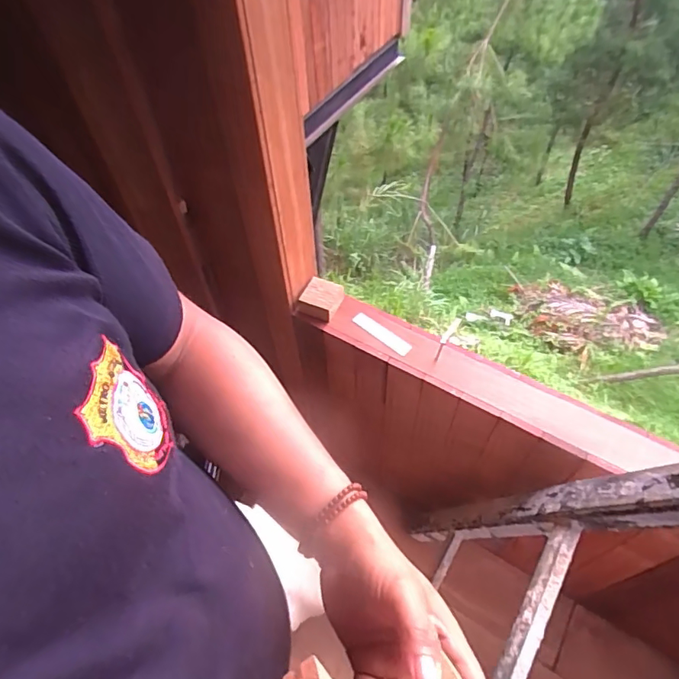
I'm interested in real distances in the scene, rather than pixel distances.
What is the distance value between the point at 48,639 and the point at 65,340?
0.12 m

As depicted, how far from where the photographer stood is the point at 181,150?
2.348ft

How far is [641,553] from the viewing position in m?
0.85

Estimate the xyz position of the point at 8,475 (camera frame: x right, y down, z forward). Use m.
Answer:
(-0.124, 0.051, 0.189)

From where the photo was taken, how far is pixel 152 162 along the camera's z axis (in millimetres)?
752

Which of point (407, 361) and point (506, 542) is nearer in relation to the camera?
point (407, 361)

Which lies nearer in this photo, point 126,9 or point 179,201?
point 126,9

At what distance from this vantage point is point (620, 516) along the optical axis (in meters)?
0.61

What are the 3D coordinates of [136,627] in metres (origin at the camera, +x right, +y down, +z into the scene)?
(-0.099, 0.141, 0.246)

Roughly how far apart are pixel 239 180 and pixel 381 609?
58.9 centimetres

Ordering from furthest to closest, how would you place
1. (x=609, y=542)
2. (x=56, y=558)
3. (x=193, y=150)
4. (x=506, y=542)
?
(x=506, y=542) → (x=609, y=542) → (x=193, y=150) → (x=56, y=558)

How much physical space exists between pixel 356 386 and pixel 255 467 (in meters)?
0.57

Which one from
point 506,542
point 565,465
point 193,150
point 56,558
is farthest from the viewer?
point 506,542

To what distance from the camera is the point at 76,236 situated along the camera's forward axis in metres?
0.26

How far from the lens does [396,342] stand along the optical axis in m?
0.87

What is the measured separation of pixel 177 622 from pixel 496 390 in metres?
0.64

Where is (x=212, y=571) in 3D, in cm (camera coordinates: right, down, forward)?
(-7.6, 13.9, 30.3)

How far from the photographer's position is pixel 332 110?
106.09 inches

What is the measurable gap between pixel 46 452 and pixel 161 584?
10.8 cm

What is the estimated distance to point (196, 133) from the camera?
678 millimetres

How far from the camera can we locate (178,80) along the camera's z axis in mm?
619

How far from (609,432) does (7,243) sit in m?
0.78
